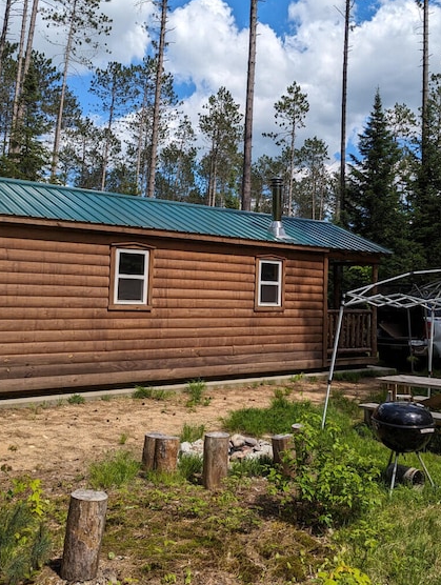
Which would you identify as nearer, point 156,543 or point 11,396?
point 156,543

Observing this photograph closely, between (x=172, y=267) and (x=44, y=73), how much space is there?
26207mm

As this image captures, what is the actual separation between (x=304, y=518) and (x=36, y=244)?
6.62 meters

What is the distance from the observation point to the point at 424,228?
69.1 feet

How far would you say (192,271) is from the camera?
11.4 metres

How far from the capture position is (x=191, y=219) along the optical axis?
11880 mm

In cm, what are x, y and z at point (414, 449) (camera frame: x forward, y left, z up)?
(503, -171, -138)

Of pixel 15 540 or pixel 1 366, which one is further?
pixel 1 366

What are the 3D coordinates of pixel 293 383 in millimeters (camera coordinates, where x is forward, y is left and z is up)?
(12268, -1572, -1925)

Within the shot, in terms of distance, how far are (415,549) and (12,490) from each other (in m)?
3.24

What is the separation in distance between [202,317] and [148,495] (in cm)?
662

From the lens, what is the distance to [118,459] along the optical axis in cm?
609

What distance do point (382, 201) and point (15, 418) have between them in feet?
51.7

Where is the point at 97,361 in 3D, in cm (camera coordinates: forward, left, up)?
(1031, 216, -119)

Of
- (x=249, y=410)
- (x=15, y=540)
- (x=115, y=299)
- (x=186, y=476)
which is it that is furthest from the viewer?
(x=115, y=299)

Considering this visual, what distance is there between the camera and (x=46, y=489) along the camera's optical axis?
5.37 meters

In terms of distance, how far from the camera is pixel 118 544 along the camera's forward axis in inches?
165

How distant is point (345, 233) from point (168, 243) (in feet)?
20.1

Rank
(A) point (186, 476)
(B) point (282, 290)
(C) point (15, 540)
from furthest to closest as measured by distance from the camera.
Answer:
(B) point (282, 290) > (A) point (186, 476) > (C) point (15, 540)

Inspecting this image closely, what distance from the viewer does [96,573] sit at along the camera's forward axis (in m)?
3.60

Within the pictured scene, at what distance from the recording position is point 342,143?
84.2ft

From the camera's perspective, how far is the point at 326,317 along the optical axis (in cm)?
1359

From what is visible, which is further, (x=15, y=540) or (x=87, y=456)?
(x=87, y=456)
